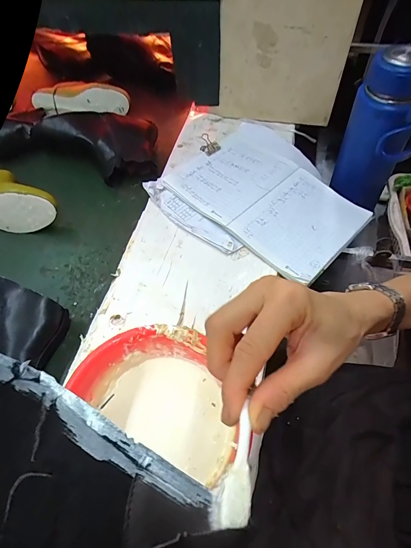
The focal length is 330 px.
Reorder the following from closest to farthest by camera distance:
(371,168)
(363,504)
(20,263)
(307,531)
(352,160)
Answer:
(363,504)
(307,531)
(20,263)
(371,168)
(352,160)

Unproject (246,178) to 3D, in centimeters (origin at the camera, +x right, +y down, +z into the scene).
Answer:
(7.3, -17.3, 58.9)

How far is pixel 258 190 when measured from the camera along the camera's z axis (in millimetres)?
568

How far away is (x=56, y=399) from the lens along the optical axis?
0.183 meters

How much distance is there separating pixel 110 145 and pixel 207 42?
0.256 m

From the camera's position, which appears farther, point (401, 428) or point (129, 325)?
point (129, 325)

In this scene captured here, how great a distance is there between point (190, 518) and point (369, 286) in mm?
234

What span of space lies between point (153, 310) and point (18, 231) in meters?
0.325

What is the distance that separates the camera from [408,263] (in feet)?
1.659

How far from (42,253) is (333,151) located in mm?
678

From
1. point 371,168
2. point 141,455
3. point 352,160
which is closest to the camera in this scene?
point 141,455

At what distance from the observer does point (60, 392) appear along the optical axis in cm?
18.7

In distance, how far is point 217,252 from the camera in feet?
1.677

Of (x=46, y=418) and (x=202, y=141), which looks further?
(x=202, y=141)

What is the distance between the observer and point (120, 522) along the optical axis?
163 mm

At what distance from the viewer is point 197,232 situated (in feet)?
1.734

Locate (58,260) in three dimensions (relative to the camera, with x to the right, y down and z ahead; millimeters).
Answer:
(-254, -23, 561)

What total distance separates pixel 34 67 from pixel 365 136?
36.94 inches

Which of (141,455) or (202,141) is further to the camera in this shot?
(202,141)

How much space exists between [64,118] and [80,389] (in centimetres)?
57.1

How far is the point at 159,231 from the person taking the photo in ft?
1.782

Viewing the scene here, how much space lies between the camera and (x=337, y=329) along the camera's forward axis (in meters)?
0.226

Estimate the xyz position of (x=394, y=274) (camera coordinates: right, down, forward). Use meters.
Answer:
(0.304, 0.001, 0.523)
